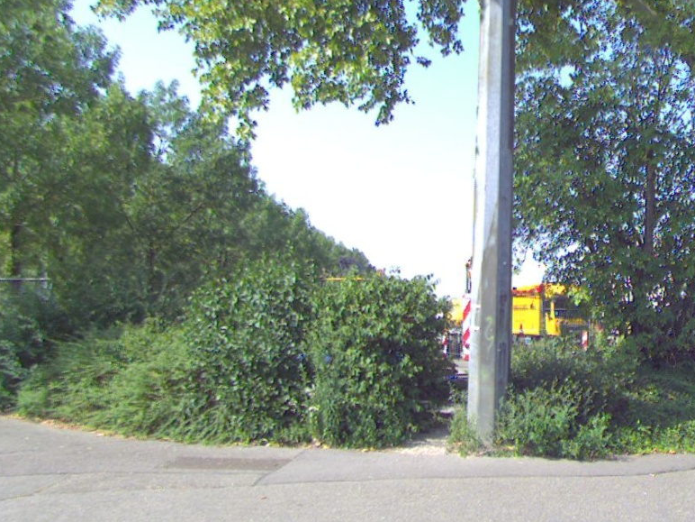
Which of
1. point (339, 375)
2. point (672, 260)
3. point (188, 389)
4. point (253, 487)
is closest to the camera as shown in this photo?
point (253, 487)

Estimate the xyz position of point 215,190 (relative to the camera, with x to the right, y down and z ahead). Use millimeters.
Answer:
(-5403, -2828, 40076)

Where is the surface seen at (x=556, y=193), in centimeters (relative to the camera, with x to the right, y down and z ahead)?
(305, -96, 1288)

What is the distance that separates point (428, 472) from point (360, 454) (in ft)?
3.94

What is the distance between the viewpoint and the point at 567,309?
13581 mm

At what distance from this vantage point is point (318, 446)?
33.7ft

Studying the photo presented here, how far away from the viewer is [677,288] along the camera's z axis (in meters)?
12.5

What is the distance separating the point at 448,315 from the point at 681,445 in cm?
327

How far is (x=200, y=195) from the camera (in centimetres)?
3617

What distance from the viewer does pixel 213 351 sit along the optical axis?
443 inches

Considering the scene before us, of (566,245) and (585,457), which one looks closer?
(585,457)

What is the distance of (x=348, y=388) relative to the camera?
420 inches

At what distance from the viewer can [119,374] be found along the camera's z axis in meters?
12.2

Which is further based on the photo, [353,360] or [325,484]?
[353,360]

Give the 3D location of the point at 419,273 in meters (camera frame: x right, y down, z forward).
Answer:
(0.95, 0.16, 11.72)

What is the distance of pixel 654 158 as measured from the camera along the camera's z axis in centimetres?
1201

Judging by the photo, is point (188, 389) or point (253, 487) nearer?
point (253, 487)

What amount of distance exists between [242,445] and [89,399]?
2932 millimetres

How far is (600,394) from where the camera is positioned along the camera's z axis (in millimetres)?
10498

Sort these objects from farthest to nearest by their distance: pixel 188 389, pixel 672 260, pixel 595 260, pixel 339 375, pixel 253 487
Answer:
1. pixel 595 260
2. pixel 672 260
3. pixel 188 389
4. pixel 339 375
5. pixel 253 487

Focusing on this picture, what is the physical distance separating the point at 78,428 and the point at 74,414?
0.65m

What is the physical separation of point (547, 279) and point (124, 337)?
600cm

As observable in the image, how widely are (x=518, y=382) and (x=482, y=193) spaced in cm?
221
